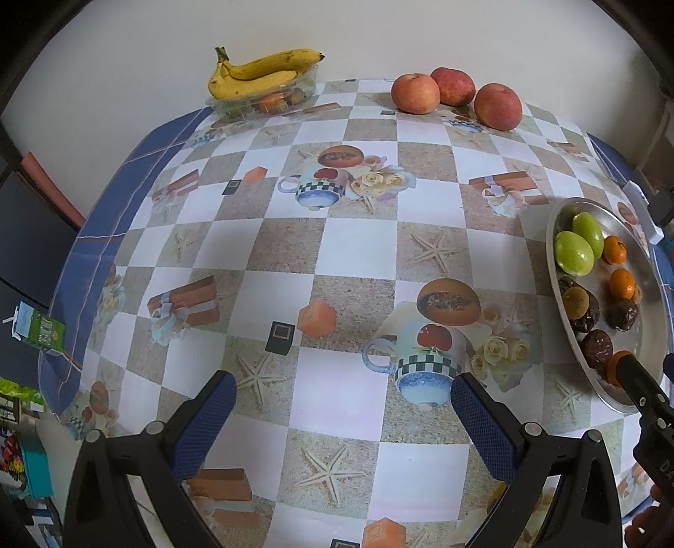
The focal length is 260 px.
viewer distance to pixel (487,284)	191mm
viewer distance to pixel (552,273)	154mm
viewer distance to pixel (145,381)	191mm
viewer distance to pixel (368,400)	169mm
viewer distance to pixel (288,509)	140mm
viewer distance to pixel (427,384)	167mm
